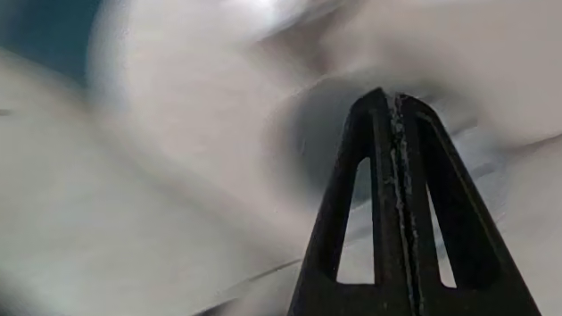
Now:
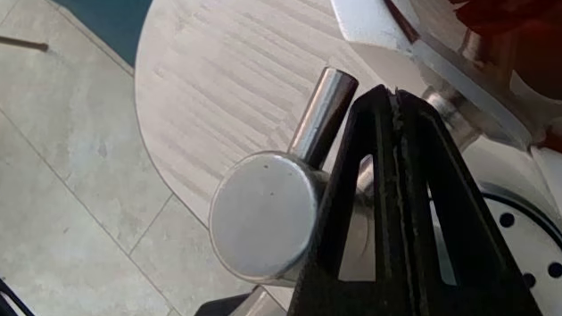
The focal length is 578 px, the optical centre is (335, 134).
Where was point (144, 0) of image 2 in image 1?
[101, 36]
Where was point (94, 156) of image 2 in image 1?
[68, 204]
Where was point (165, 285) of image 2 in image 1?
[156, 312]
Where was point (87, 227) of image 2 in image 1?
[71, 273]
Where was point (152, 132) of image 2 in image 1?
[134, 111]
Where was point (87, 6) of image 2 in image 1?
[49, 51]
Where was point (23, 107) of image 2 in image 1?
out of view
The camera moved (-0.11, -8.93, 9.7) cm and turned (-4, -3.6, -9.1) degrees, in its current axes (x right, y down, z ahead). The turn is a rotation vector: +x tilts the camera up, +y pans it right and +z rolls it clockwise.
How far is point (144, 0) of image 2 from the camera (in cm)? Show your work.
In image 1: (101, 36)
Lens distortion: small
With the camera's turn undone = (101, 36) rotated by (4, 3.6, 9.1) degrees = (160, -36)
Disparity in y = -36 - 0 = -36 px
Pixels from centre = -36 - 134 = -170 px
Depth = (focal length × move down - pixels from centre × move ahead) / disparity = (578 × (-8.93) - (-170) × 9.7) / (-36) = (-5161.54 - (-1649)) / (-36) = -3512.54 / (-36) = 97.6 cm
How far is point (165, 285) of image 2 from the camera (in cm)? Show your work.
In image 1: (156, 312)
Lens distortion: small
With the camera's turn undone = (156, 312) rotated by (4, 3.6, 9.1) degrees = (176, 240)
Disparity in y = 240 - 285 = -45 px
Pixels from centre = 240 - 134 = 106 px
Depth = (focal length × move down - pixels from centre × move ahead) / disparity = (578 × (-8.93) - 106 × 9.7) / (-45) = (-5161.54 - 1028.2) / (-45) = -6189.74 / (-45) = 137.5 cm
